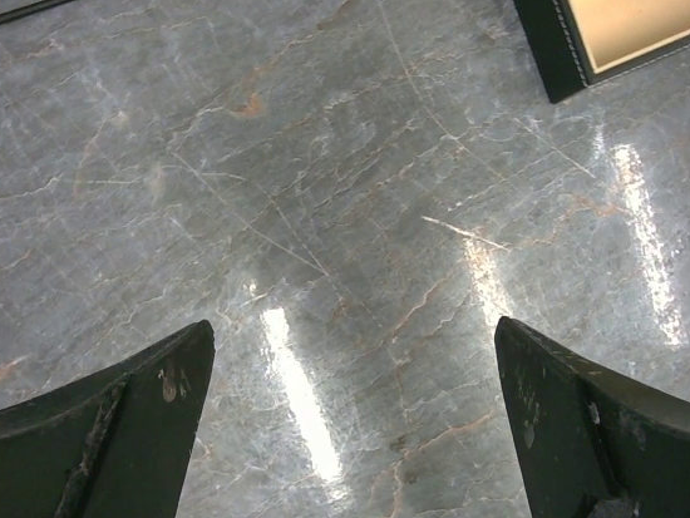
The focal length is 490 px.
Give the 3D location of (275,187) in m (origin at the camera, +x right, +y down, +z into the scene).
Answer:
(-0.046, -0.047, 0.329)

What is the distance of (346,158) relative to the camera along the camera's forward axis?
13.05 inches

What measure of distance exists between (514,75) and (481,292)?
0.496 ft

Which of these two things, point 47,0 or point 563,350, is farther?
point 47,0

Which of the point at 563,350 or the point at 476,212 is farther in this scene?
the point at 476,212

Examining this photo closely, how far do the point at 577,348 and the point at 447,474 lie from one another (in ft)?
0.433

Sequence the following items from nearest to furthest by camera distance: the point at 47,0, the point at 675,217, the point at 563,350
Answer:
the point at 563,350 → the point at 47,0 → the point at 675,217

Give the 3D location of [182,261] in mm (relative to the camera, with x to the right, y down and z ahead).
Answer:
(-107, 2, 328)

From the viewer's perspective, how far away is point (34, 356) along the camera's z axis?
0.325 meters

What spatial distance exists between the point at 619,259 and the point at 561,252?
0.146ft

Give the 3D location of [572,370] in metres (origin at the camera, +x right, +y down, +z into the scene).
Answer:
(0.047, 0.023, 0.099)

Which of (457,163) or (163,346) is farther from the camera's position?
(457,163)

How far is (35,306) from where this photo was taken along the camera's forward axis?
1.061ft

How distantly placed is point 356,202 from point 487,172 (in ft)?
0.305

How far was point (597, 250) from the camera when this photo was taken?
13.66 inches

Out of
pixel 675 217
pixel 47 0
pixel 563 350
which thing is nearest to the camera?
pixel 563 350

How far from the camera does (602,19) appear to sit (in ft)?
1.092

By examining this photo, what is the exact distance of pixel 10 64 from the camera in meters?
0.314

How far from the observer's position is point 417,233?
1.107 ft

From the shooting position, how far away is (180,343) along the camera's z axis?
0.123m

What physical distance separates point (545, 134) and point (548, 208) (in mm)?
51

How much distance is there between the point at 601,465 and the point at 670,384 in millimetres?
345

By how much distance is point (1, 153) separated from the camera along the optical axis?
0.317 m
